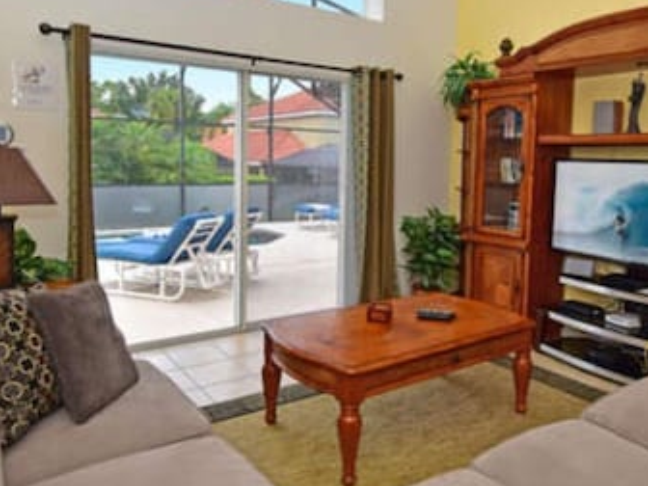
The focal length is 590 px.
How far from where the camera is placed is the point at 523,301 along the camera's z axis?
13.2 ft

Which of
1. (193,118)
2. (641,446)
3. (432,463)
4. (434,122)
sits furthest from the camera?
(434,122)

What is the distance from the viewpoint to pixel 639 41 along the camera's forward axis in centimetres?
319

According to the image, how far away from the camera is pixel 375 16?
182 inches

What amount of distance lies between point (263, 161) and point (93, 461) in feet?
10.0

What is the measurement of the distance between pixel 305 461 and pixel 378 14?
346 cm

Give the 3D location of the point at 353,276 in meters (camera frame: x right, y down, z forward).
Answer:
(0.24, 0.25, 4.67)

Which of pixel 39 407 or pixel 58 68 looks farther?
pixel 58 68

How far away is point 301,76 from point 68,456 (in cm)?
333

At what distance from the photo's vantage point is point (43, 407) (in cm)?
189

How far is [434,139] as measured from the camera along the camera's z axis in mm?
4993

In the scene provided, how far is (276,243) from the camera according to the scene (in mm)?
4961

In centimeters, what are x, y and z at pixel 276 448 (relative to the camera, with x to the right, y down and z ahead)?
(-21, 91, 271)

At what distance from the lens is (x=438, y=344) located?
8.60 ft

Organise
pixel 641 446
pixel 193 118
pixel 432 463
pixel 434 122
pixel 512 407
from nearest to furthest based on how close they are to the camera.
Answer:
pixel 641 446, pixel 432 463, pixel 512 407, pixel 193 118, pixel 434 122

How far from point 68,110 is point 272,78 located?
4.94 ft

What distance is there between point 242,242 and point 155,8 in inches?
67.0

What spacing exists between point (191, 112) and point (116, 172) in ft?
2.20

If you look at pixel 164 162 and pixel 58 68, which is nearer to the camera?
pixel 58 68

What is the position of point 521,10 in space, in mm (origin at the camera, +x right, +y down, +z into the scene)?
(1515, -1784, 4394)

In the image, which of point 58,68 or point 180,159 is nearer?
point 58,68

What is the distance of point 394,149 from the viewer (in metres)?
4.70

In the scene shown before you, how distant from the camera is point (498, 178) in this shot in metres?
4.27
